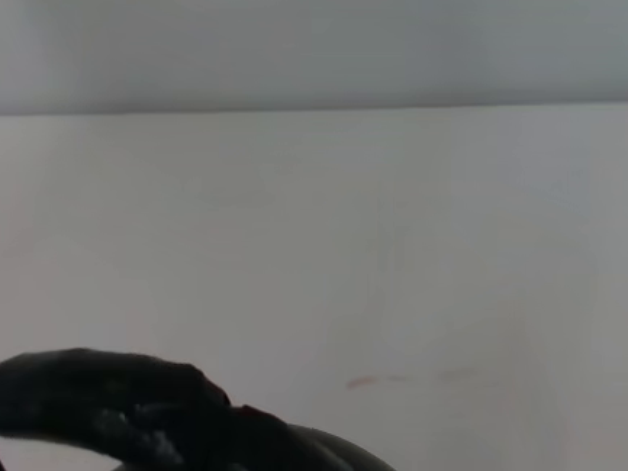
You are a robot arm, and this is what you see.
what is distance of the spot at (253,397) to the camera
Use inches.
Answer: 14.4 inches.
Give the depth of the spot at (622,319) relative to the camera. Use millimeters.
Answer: 343 millimeters.
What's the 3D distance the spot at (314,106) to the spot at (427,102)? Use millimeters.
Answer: 71 millimeters.
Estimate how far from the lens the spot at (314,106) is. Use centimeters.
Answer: 52.5 centimeters.
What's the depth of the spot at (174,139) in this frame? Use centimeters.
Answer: 53.5 centimeters.
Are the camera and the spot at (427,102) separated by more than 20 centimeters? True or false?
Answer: True.
